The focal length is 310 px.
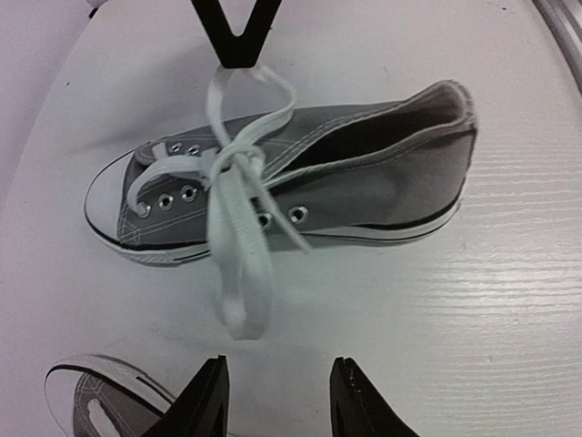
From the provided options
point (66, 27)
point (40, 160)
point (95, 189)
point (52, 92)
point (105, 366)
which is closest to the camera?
point (105, 366)

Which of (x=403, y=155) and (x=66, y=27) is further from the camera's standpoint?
(x=66, y=27)

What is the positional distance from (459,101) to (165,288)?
0.200 metres

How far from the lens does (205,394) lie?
0.226 feet

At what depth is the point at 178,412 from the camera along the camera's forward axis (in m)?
0.060

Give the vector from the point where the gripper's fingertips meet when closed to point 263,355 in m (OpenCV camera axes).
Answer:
(-0.011, 0.029, 0.069)

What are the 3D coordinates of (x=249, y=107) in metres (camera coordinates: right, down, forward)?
(-0.025, -0.079, 0.223)

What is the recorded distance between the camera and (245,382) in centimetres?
16.0

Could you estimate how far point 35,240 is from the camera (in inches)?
11.40

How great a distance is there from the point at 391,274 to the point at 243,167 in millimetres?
93

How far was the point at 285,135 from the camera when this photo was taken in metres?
0.140

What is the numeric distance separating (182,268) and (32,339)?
0.780ft

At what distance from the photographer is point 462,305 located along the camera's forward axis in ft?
0.442

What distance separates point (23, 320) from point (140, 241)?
26.2 centimetres

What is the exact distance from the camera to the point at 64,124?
346 mm

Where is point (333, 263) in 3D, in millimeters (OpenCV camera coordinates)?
(27, 28, 166)

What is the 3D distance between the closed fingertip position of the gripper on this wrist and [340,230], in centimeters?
7.7

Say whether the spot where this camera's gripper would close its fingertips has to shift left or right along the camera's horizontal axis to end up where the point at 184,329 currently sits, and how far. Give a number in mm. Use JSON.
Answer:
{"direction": "left", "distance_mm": 64}

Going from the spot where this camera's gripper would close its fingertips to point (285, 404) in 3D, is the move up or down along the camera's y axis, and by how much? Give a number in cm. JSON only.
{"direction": "down", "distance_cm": 5.4}

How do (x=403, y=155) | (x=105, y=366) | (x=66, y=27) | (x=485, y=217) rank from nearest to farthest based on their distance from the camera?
1. (x=403, y=155)
2. (x=485, y=217)
3. (x=105, y=366)
4. (x=66, y=27)

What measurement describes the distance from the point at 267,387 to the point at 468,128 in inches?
6.29

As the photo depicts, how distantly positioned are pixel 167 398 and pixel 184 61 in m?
0.295

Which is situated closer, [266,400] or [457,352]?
[457,352]

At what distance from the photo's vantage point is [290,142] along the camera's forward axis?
13.6 cm

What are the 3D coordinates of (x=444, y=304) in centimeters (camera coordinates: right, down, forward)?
(8.2, 4.7, 13.9)

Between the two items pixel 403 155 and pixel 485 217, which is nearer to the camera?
pixel 403 155

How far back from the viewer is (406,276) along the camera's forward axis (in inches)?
5.91
